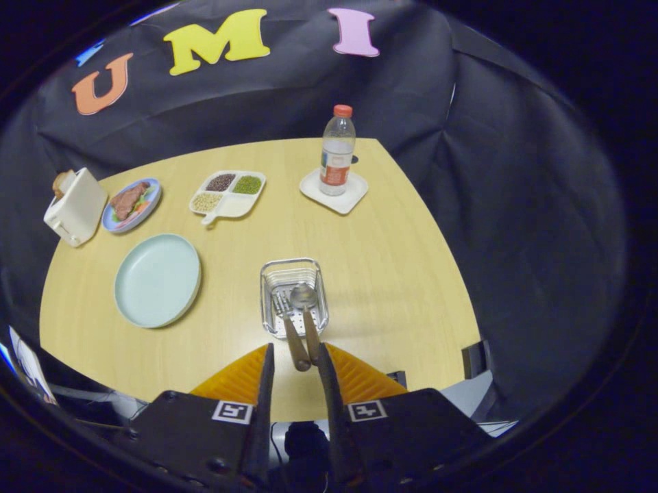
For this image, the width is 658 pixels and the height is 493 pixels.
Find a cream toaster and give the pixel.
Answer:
(76, 207)

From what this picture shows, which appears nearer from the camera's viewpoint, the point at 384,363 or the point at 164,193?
the point at 384,363

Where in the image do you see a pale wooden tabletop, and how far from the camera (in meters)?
(392, 274), 0.371 meters

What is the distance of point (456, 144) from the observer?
680 mm

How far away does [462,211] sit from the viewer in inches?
31.21

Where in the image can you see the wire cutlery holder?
[293, 295]

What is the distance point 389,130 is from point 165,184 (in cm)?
84.0

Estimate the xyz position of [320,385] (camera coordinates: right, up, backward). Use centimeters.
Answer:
(-0.5, -22.8, -25.5)

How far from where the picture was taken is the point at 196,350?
26.5 cm

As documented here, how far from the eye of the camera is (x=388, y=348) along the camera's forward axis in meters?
0.292

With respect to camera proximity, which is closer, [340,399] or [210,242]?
[340,399]

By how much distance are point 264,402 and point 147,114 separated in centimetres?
96.3

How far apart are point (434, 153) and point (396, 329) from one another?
2.884 feet

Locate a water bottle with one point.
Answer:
(336, 150)

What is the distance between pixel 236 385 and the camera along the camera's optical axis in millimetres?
77

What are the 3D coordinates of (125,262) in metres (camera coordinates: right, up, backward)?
(-0.411, -0.035, -0.303)

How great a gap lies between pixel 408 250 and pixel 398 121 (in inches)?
26.36

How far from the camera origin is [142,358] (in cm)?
22.8

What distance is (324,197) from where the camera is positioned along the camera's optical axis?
0.468 metres

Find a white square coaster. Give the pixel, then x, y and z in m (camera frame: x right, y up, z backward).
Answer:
(345,201), at (0.036, 0.109, -0.463)

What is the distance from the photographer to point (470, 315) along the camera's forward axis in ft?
1.066

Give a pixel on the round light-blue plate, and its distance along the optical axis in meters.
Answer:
(157, 279), 0.320 meters

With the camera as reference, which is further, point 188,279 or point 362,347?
point 188,279
